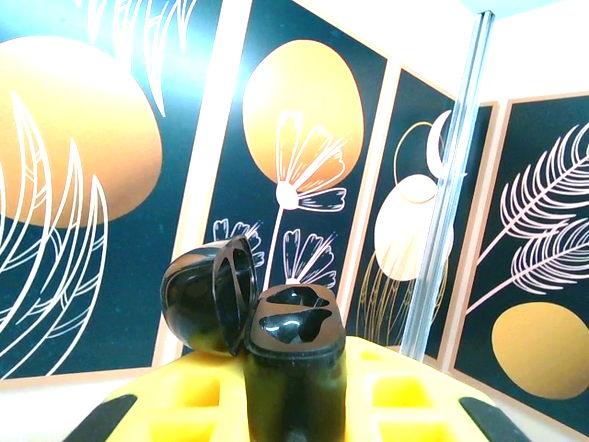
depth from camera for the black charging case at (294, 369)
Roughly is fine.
0.06 metres from the camera.

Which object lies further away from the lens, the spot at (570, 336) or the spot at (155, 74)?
The spot at (570, 336) is the more distant one.

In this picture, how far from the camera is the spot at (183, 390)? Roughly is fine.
Depth: 0.07 metres.

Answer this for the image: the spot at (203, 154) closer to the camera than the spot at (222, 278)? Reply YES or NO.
NO

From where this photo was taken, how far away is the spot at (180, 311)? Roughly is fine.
I'd estimate 0.07 metres.

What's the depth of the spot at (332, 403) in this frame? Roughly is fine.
Roughly 0.06 metres from the viewpoint.

